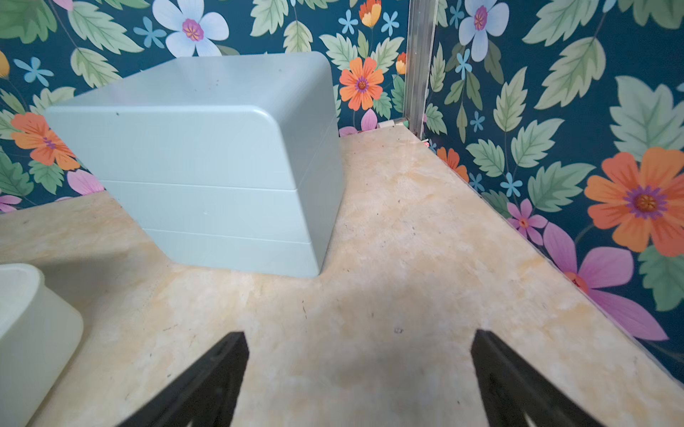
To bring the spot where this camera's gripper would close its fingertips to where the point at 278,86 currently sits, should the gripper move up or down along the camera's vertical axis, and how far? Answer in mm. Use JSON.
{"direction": "up", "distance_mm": 126}

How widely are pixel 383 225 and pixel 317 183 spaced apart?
11.6cm

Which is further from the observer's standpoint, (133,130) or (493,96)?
(493,96)

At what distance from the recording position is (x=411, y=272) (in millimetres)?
246

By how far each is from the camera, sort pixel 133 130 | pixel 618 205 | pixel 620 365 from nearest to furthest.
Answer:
1. pixel 133 130
2. pixel 620 365
3. pixel 618 205

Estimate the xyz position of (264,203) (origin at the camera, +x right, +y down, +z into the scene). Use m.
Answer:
(-0.063, -0.005, 0.182)

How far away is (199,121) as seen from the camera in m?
0.143

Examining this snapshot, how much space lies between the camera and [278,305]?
0.751 ft

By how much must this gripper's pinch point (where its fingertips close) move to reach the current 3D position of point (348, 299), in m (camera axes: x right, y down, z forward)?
(0.001, 0.029, 0.135)

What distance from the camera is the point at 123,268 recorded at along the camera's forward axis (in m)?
0.271

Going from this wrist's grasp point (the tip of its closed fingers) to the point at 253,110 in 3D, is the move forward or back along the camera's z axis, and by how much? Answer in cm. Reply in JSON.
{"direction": "forward", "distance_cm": 4.0}

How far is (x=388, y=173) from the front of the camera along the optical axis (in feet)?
1.220

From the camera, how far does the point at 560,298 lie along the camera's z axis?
0.219 metres

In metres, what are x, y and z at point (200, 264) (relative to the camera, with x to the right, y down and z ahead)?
(-0.161, 0.056, 0.264)

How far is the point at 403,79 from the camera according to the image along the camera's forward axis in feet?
1.452

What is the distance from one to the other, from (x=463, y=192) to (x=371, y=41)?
0.884ft

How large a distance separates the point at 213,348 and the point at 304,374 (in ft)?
0.438

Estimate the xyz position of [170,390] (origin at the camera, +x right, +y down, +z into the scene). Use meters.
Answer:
(-0.048, 0.045, 0.064)

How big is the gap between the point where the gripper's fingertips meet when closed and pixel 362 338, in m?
0.122

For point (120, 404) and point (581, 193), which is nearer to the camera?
point (120, 404)

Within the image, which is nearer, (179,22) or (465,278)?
(465,278)

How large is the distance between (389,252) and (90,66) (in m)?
0.455

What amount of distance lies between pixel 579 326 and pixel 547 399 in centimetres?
20.4

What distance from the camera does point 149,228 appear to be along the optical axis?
9.04 inches

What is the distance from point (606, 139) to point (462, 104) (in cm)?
19.1

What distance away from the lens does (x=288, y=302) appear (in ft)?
0.757

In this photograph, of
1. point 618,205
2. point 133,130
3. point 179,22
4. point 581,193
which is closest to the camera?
point 133,130
